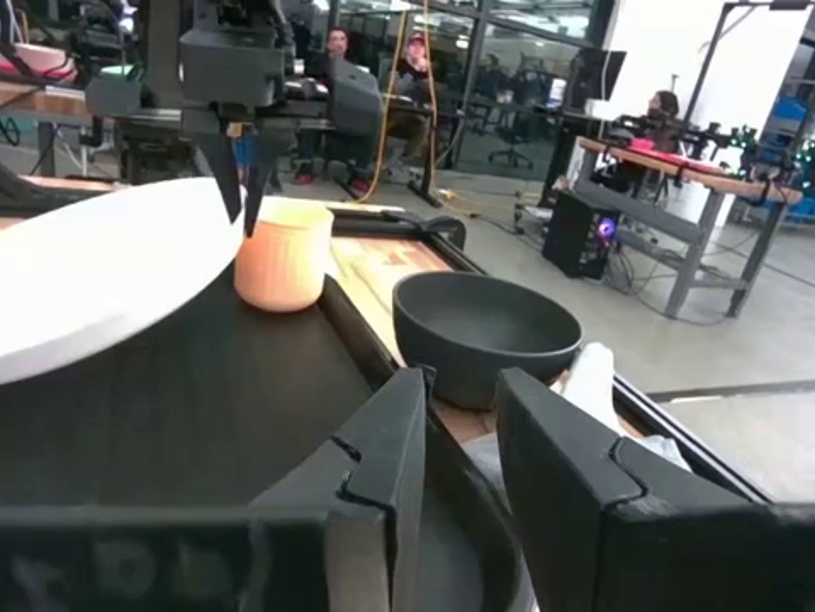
The sideways direction that takes the gripper toward the tray seen at (219, 408) is left.
the location of the plate seen at (50, 291) relative to the tray seen at (219, 408), in camera left/right, up/down, forward/back: 5.8 inches to the left, 3.2 inches up and 1.6 inches forward
